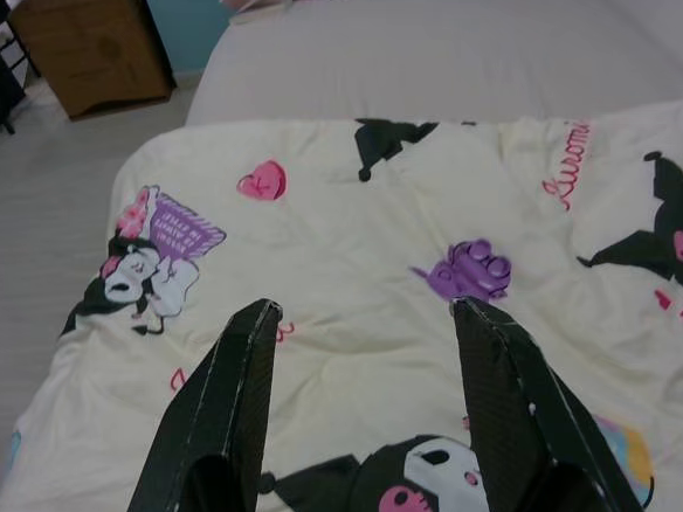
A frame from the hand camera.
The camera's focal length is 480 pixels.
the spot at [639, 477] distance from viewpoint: 14.0 in
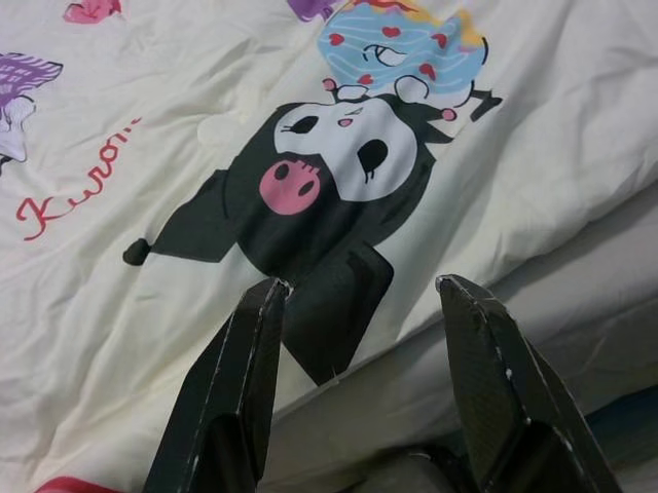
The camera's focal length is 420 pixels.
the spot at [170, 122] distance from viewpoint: 13.9 in
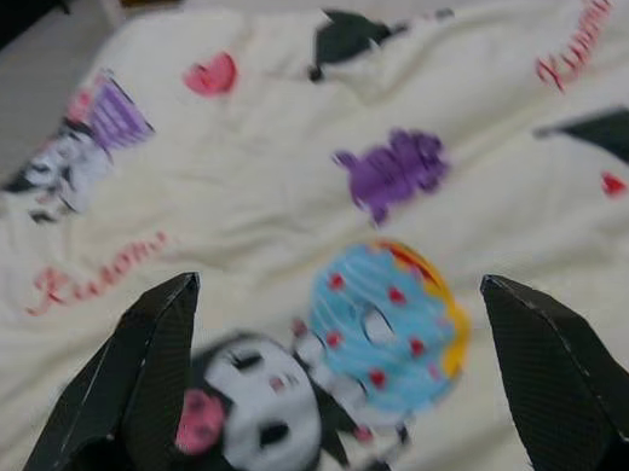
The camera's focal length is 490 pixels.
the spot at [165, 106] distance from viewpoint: 23.8 in
